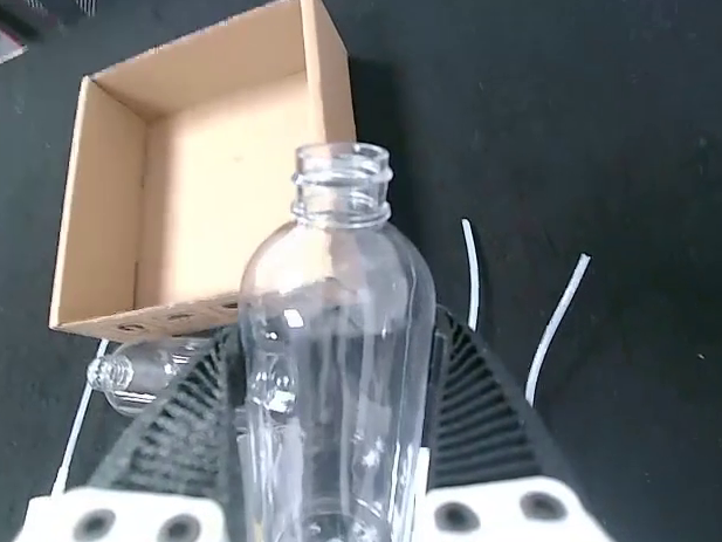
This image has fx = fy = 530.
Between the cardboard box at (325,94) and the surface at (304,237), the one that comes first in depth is the surface at (304,237).
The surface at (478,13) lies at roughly 29.6 cm from the camera.
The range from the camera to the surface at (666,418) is 20.4 cm.
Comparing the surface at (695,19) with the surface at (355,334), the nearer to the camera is the surface at (355,334).
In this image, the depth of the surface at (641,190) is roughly 23.5 cm.
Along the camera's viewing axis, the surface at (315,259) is 11.0 cm out.
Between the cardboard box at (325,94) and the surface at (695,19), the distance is 17.9 cm.
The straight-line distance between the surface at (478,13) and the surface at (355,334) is 25.4 cm.
